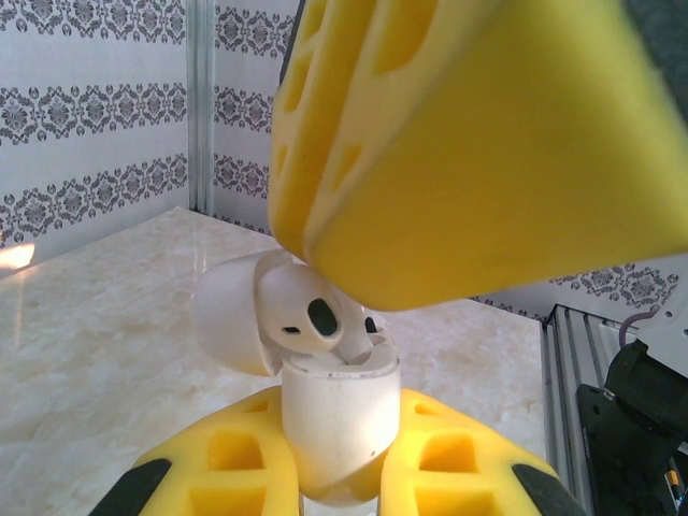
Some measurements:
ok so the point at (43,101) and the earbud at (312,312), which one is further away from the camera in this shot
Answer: The point at (43,101).
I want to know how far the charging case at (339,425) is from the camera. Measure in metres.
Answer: 0.066 metres.
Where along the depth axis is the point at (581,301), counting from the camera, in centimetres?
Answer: 70.0 centimetres.
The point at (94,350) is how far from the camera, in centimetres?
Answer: 47.3 centimetres.
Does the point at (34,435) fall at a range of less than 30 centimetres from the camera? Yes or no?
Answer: No.
